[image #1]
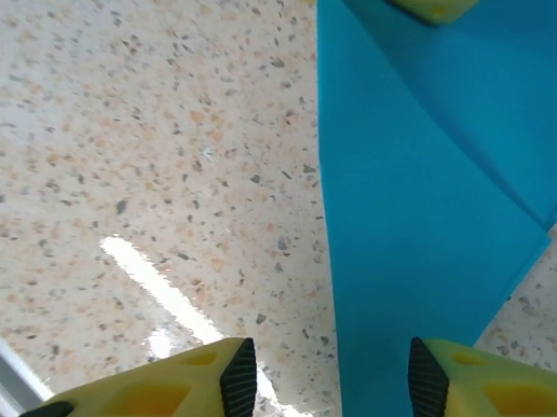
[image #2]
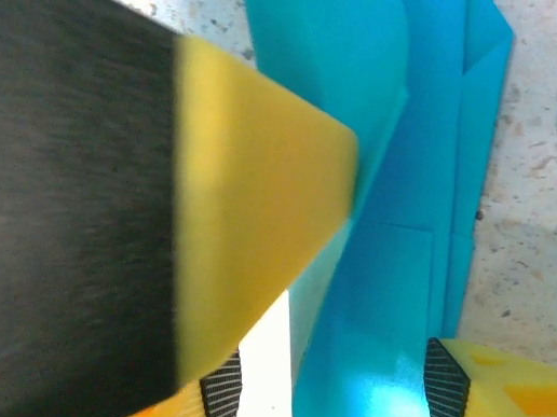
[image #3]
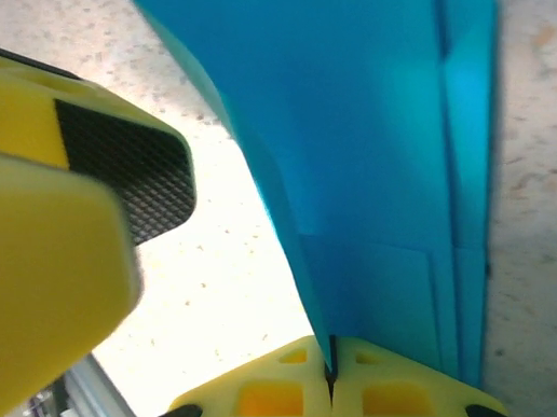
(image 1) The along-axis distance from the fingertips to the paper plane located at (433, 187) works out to 4.4 cm.
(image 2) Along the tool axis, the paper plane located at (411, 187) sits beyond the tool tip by 1.8 cm.
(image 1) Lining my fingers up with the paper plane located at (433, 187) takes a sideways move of 2.9 cm right.
